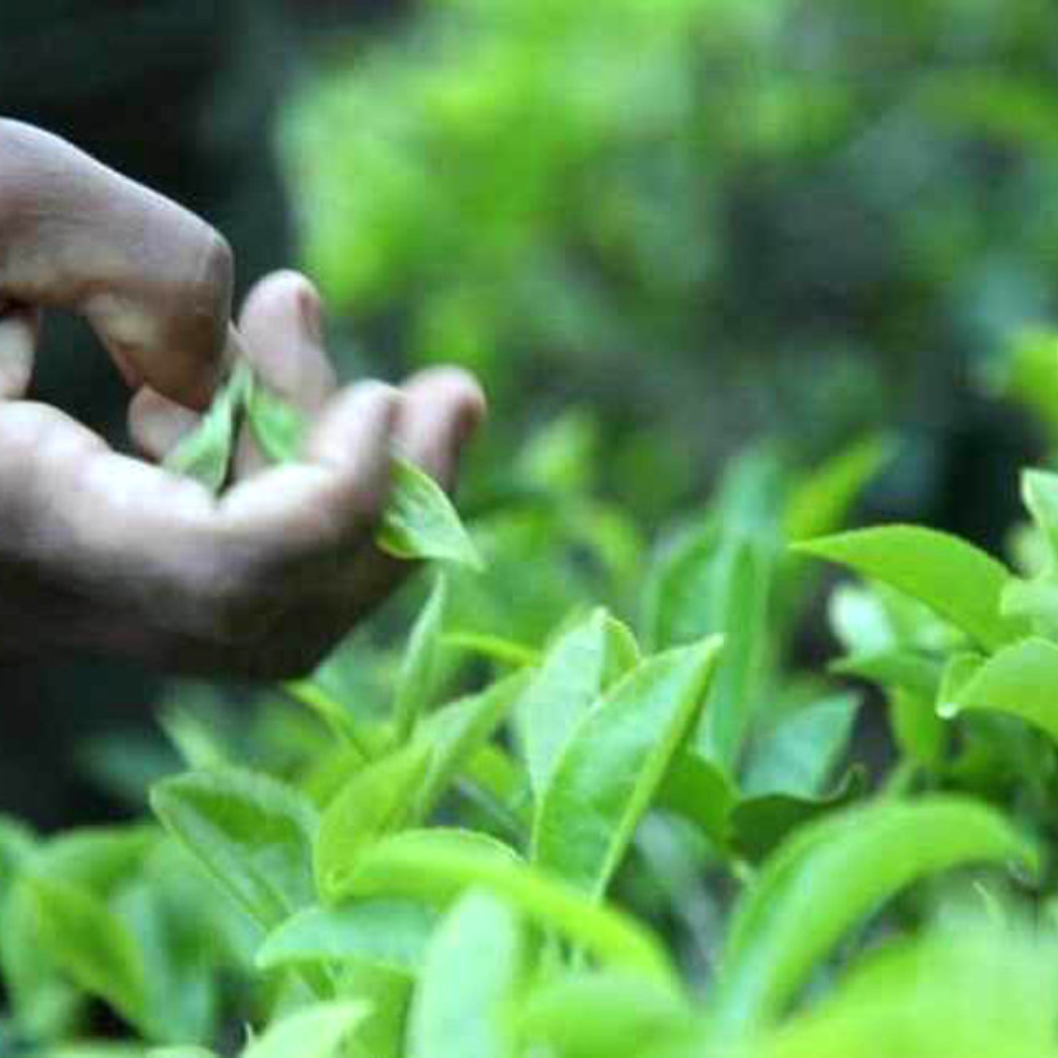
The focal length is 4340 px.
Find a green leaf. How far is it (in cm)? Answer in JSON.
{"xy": [842, 892], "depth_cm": 54.2}
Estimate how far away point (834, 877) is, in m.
0.540
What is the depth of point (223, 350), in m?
0.680
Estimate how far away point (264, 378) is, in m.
0.685
